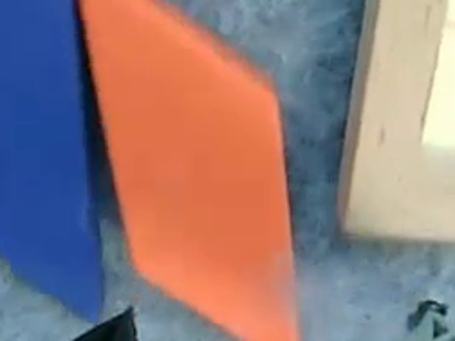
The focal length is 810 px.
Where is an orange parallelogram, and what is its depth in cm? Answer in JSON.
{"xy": [190, 116], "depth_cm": 11.5}
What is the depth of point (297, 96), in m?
0.12
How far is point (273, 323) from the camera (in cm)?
13.0
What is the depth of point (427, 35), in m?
0.11
